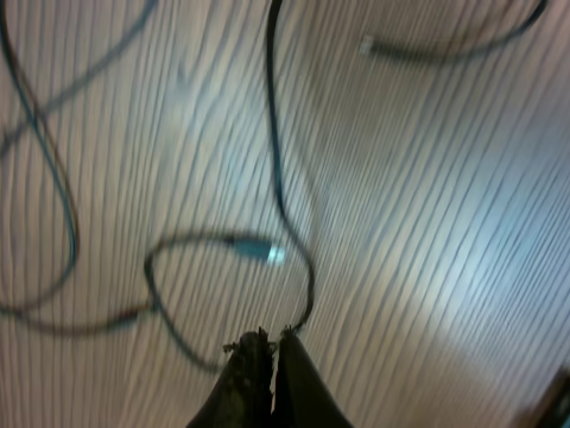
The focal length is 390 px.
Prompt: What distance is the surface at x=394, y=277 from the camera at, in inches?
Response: About 12.0in.

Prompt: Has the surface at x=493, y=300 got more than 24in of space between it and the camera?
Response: No.

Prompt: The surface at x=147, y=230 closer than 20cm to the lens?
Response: No.

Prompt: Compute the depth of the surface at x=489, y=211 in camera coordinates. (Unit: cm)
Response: About 28.4cm.

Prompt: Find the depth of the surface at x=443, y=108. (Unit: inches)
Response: About 10.3in.

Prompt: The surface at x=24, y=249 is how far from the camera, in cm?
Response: About 30.7cm.

